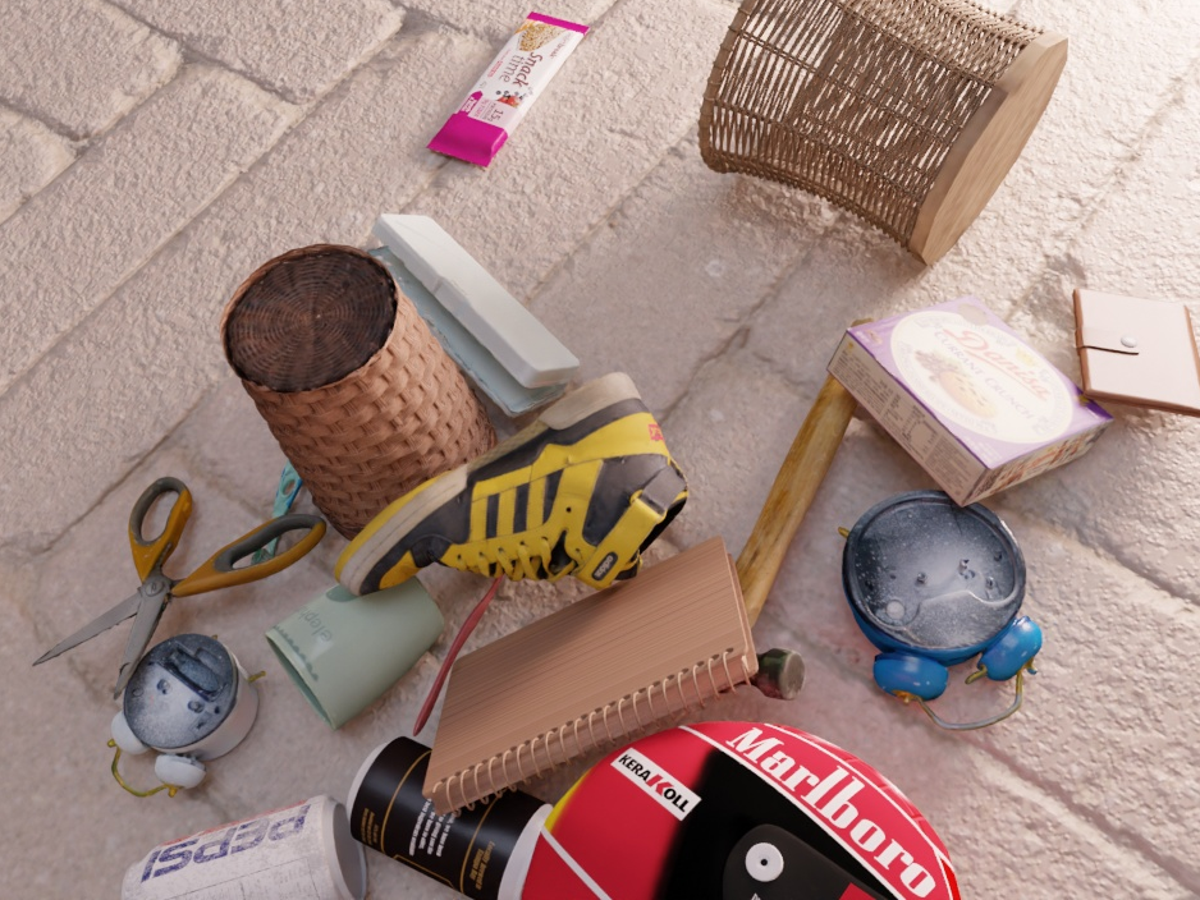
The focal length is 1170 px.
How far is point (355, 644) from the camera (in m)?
0.789
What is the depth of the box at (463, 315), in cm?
93.5
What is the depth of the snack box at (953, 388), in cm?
83.2
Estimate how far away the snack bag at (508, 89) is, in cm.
112.2
